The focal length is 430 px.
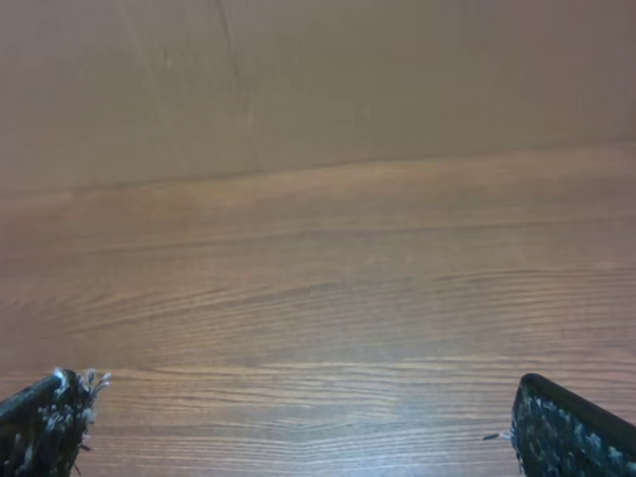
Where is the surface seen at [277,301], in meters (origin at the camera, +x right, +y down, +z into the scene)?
(-0.056, 0.087, 0.593)

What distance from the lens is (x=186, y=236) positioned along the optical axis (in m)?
0.70

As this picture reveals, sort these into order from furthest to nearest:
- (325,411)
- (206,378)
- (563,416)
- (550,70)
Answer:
(550,70) → (206,378) → (325,411) → (563,416)

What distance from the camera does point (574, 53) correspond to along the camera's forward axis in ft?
2.04

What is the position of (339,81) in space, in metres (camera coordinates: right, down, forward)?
(0.033, -0.241, 0.659)

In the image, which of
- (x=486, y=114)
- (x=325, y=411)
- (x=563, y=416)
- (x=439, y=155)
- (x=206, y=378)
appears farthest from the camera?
(x=439, y=155)

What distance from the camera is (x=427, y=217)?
2.182 ft

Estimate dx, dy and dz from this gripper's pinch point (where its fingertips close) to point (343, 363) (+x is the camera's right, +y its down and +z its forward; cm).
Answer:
(3.4, 11.8, 42.9)

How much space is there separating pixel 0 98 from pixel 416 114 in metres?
0.68

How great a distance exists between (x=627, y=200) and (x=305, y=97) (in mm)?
506

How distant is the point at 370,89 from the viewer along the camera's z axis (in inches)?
26.29

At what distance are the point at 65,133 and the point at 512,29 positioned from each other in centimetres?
72.7

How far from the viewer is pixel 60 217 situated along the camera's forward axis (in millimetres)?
769

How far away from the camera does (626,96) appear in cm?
67.2

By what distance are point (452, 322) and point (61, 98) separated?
0.69 metres

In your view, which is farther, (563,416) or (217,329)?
(217,329)

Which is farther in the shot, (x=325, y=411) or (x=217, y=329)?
(x=217, y=329)

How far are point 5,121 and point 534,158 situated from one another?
0.90 meters

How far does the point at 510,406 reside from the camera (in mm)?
469

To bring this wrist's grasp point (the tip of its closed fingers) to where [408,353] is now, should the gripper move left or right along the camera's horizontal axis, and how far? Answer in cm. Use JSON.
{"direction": "right", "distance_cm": 11.2}

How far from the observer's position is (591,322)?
52.2cm

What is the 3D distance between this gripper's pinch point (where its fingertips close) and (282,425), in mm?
428

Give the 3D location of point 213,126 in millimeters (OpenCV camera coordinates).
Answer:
(-175, -188, 718)

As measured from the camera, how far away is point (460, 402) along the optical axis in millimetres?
478

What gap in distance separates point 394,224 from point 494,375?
0.26 meters

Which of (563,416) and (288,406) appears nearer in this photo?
(563,416)

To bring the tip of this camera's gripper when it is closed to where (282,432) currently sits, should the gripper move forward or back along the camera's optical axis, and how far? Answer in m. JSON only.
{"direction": "forward", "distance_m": 0.383}
